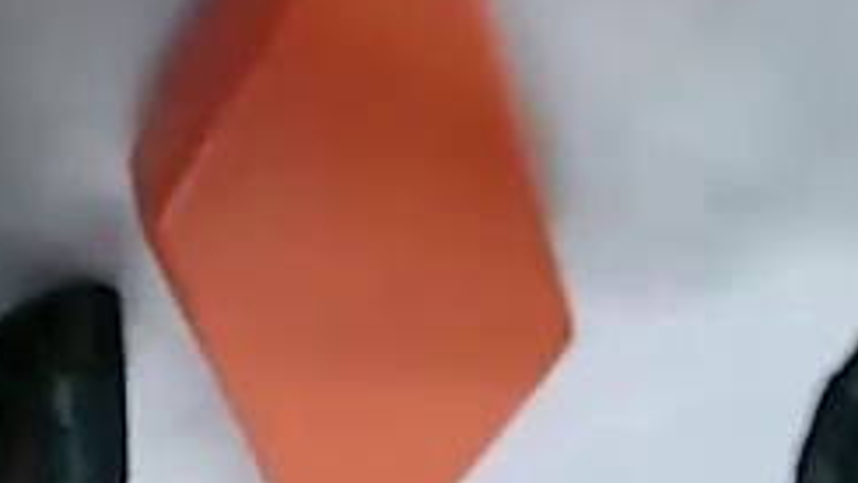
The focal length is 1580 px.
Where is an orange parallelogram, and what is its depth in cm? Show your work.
Position in the image: (348, 176)
Edge pixels: (142, 226), (527, 120)
Apparent size = √((527 − 142)² + (226 − 120)²) = 399 px
Actual size ≈ 3.1 cm
Distance from the camera = focal length × actual size ÷ apparent size = 1580 × 3.1 ÷ 399 = 12.3 cm
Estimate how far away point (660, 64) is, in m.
0.128
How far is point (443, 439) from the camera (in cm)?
13.7
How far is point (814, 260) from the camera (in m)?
0.144
